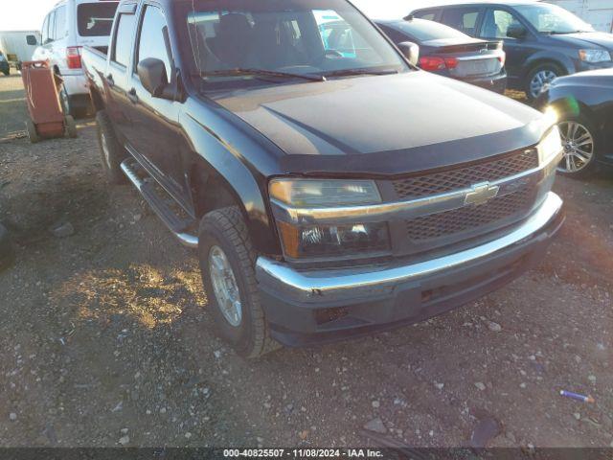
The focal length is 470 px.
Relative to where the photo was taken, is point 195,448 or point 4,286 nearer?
point 195,448

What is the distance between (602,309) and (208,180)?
2592 millimetres

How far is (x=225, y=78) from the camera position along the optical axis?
2.86m

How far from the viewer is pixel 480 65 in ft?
21.0

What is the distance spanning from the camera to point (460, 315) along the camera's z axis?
2.98m

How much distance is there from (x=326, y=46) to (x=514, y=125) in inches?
63.9

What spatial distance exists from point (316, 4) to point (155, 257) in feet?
7.74

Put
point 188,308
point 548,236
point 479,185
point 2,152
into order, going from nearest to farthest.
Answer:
point 479,185 → point 548,236 → point 188,308 → point 2,152

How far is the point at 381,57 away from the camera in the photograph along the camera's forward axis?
134 inches

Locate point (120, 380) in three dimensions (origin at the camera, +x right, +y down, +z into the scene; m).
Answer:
(-1.04, 0.84, 2.62)

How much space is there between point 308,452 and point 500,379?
1.09 meters

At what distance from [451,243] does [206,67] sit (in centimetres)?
181

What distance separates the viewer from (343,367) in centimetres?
263

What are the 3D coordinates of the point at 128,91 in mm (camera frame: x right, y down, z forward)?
(-1449, -1129, 3834)

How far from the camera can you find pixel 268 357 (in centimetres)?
273

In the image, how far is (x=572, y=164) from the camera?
4957mm

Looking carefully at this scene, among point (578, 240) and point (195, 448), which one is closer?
point (195, 448)

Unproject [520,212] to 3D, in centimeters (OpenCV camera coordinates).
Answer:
(109, -9, 239)

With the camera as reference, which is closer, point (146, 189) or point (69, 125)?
point (146, 189)

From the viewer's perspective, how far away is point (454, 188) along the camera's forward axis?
2080mm

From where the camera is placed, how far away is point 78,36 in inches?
310

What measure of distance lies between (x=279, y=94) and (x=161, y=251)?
194cm

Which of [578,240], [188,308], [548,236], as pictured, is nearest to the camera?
[548,236]
